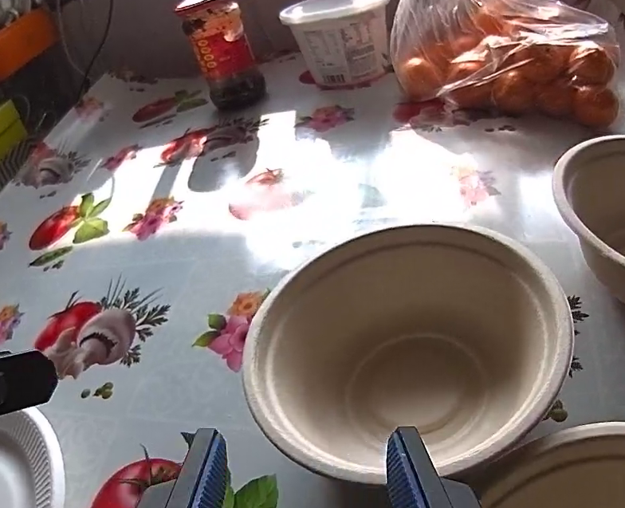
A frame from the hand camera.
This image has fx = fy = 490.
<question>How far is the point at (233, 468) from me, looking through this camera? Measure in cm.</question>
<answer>Judging by eye, the point at (233, 468) is 21.4 centimeters from the camera.</answer>
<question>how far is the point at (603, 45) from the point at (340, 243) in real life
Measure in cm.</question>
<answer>The point at (340, 243) and the point at (603, 45) are 30.5 centimeters apart.</answer>
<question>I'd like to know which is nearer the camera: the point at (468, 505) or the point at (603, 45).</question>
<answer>When the point at (468, 505) and the point at (603, 45) are compared by distance to the camera, the closer is the point at (468, 505).</answer>
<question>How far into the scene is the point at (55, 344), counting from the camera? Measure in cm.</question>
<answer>From the lens, the point at (55, 344) is about 31.9 centimeters away.</answer>
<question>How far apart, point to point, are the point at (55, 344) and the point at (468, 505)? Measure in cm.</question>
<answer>The straight-line distance between the point at (55, 344) and the point at (468, 505) is 32.2 centimeters.</answer>
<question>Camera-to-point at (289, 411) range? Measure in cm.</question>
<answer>The point at (289, 411) sits 18.5 centimeters from the camera.</answer>
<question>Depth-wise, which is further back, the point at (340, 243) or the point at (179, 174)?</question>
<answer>Depth comparison of the point at (340, 243) and the point at (179, 174): the farther is the point at (179, 174).</answer>
